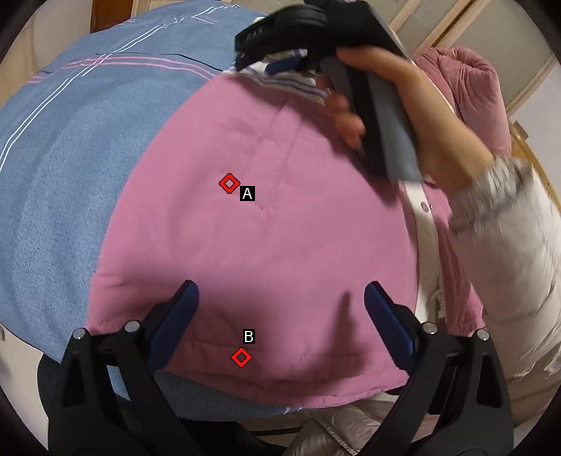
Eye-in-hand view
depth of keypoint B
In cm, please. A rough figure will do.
roughly 10cm

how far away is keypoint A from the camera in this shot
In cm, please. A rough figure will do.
roughly 13cm

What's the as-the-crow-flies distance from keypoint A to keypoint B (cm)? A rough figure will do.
roughly 10cm

